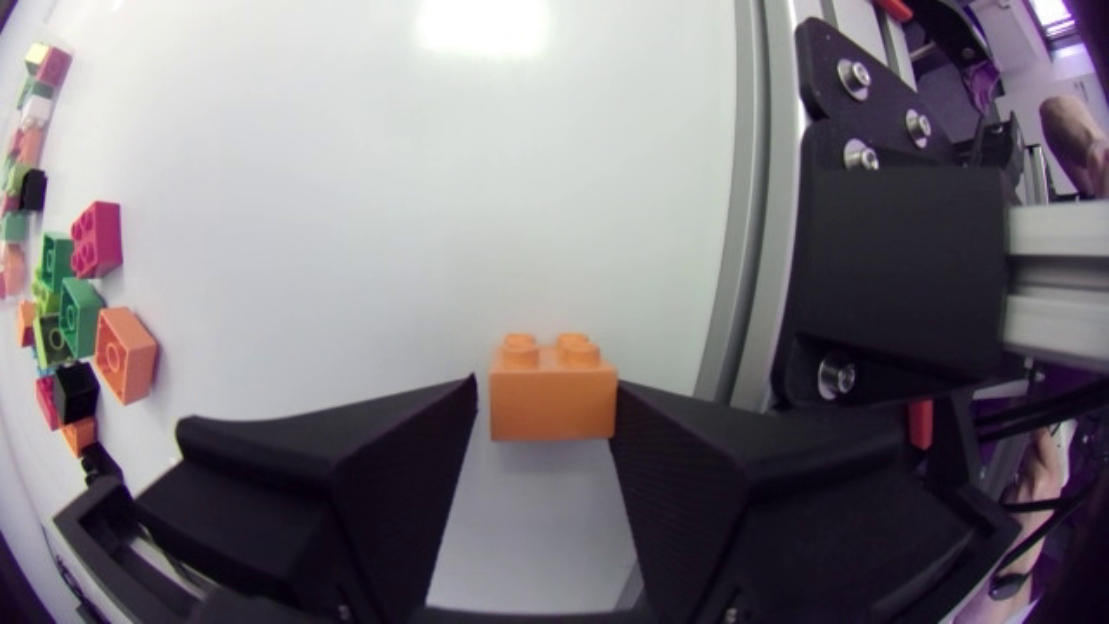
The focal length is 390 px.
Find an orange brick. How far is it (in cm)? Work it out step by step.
Position in the image: (551, 385)
Edge pixels: (489, 386), (616, 386)
Apparent size = 616 − 489 = 127 px
Physical size ≈ 3.0 cm
Distance from the camera = focal length × physical size ÷ apparent size = 390 × 3.0 ÷ 127 = 9.2 cm
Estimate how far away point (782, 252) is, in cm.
9.1
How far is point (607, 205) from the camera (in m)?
0.12
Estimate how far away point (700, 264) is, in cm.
12.6
